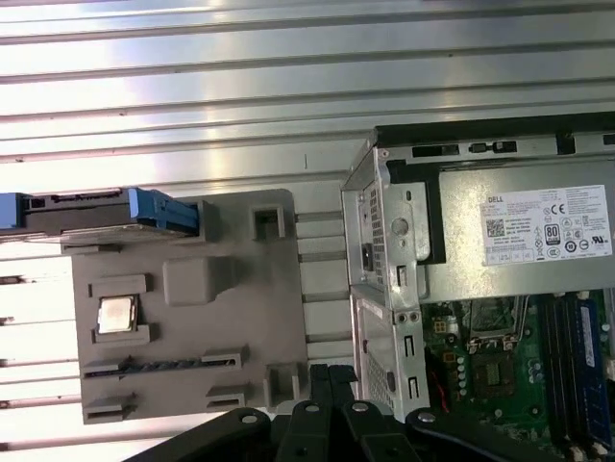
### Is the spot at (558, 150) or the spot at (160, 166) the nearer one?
The spot at (558, 150)

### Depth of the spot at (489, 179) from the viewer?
22.3 cm

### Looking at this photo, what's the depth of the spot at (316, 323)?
37.5 cm

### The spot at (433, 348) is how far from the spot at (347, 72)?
28.5 cm

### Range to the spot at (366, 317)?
28.2 cm

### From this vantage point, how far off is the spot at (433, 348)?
35.8 cm

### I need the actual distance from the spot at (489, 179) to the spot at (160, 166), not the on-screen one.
29.9 cm

